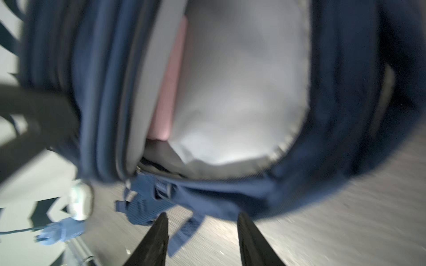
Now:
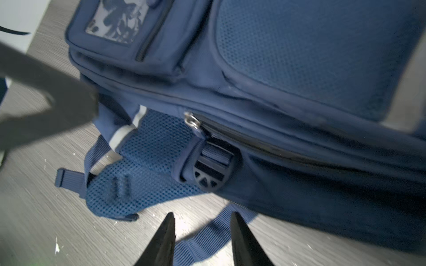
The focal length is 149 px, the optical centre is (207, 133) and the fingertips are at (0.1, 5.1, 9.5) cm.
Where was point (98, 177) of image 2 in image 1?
[130, 202]
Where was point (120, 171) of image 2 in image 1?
[139, 198]
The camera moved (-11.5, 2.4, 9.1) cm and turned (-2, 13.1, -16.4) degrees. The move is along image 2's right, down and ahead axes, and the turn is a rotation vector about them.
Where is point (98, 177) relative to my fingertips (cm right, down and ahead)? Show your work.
In image 1: (130, 202)
Lens distortion: small, but non-square pixels can throw off triangulation
Depth ≈ 17.4 cm
Right of the camera ≈ -12.7 cm
Down from the camera ≈ 4.7 cm
From the fingertips = (right, down, depth) − fingertips = (-12.7, 4.7, 17.4) − (0.1, 5.1, 9.5) = (-12.8, -0.4, 7.9) cm
Would the fingertips close on that exact spot? no
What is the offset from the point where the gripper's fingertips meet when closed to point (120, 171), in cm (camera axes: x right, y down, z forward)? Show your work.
In image 1: (139, 198)
Lens distortion: small, but non-square pixels can throw off triangulation
Depth ≈ 17.3 cm
Right of the camera ≈ -10.1 cm
Down from the camera ≈ 4.1 cm
From the fingertips = (right, down, depth) − fingertips = (-10.1, 4.1, 17.3) − (0.1, 5.1, 9.5) = (-10.2, -1.0, 7.8) cm
Would the fingertips close on that exact spot? no
